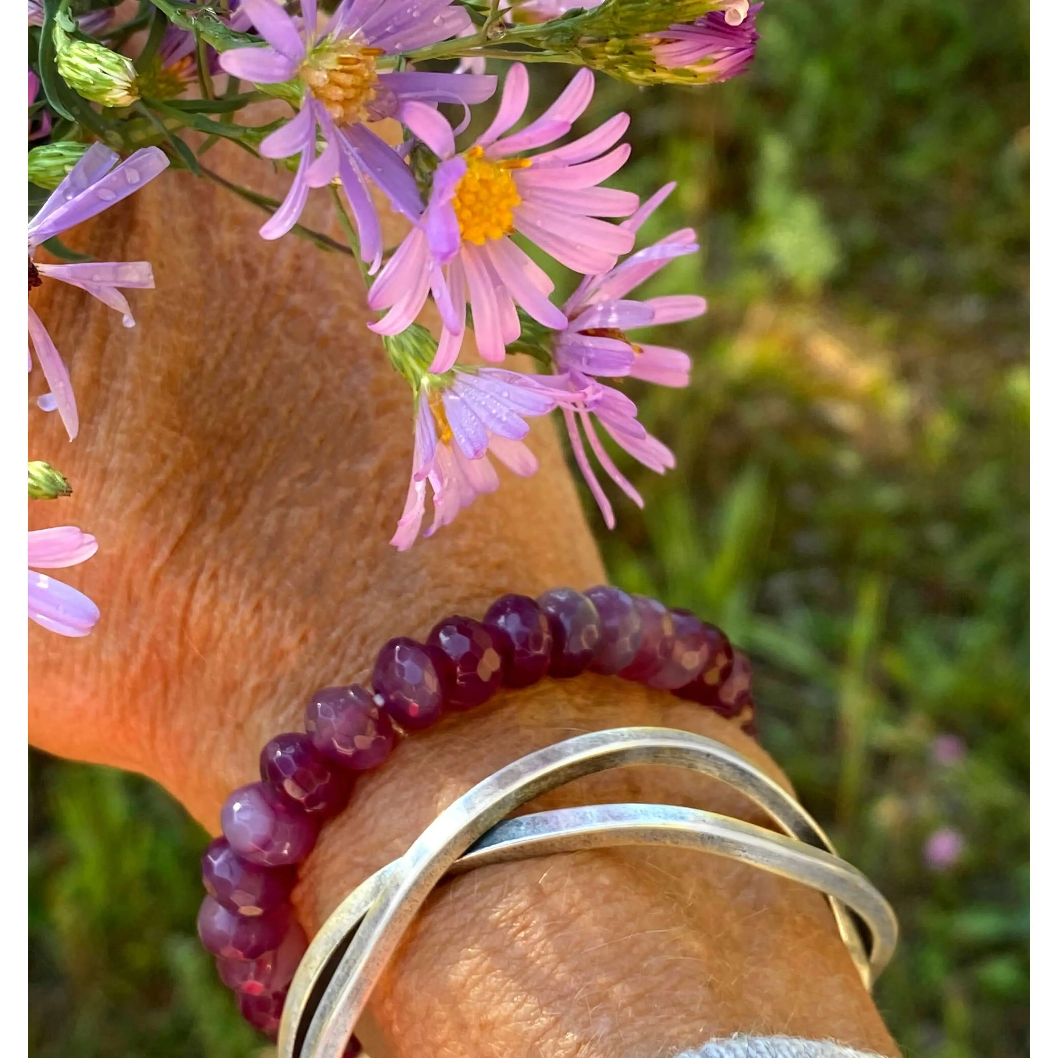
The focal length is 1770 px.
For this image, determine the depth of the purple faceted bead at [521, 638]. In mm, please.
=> The camera sees the purple faceted bead at [521, 638] at a depth of 199 millimeters.
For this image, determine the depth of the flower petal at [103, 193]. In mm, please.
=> The camera sees the flower petal at [103, 193] at a depth of 168 millimeters.
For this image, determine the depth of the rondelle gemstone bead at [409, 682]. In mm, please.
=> The camera sees the rondelle gemstone bead at [409, 682] at a depth of 196 millimeters.
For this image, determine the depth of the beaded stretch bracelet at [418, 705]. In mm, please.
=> The camera sees the beaded stretch bracelet at [418, 705] at a depth of 196 millimeters.
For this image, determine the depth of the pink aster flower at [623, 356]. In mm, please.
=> The camera sees the pink aster flower at [623, 356] at a depth of 177 millimeters.
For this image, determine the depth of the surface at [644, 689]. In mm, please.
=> The camera sees the surface at [644, 689] at a depth of 213 millimeters.
